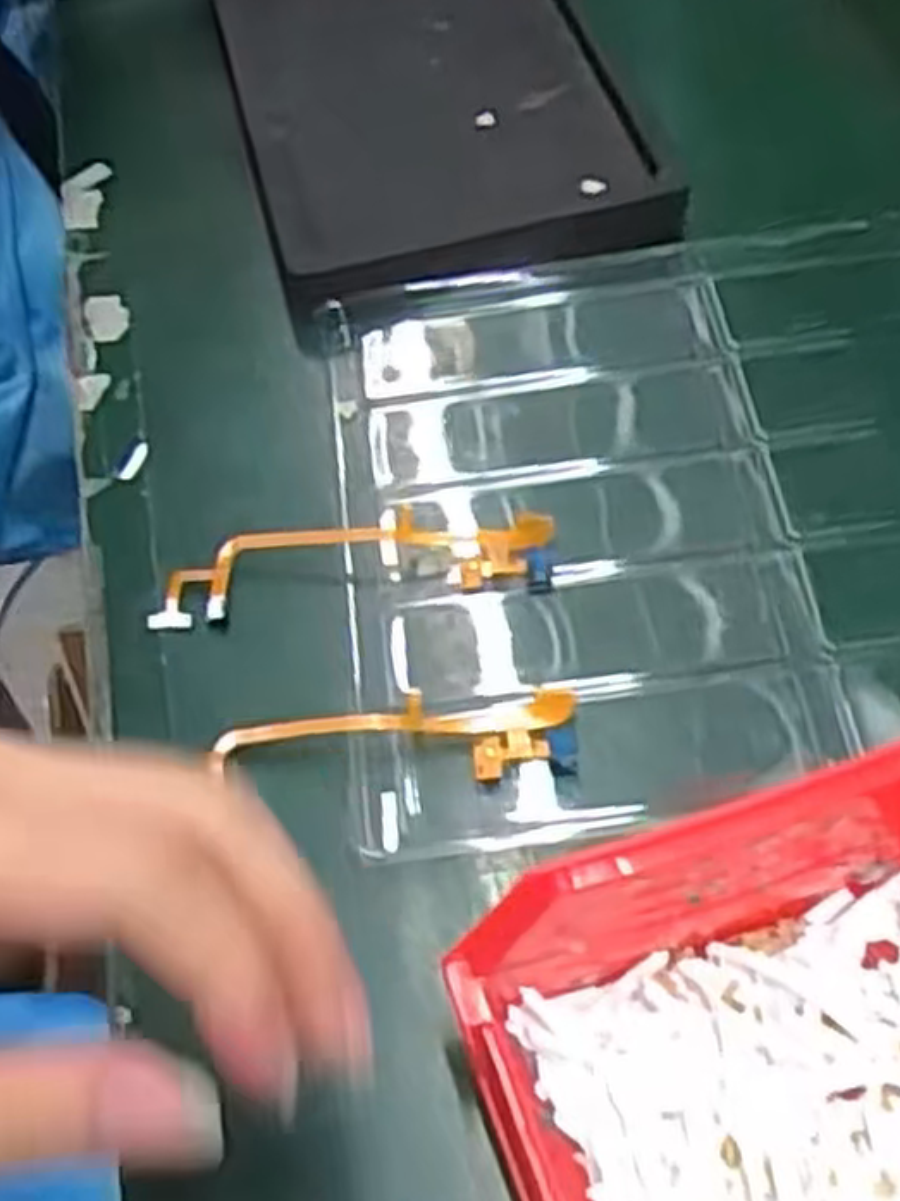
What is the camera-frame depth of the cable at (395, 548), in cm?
38.9
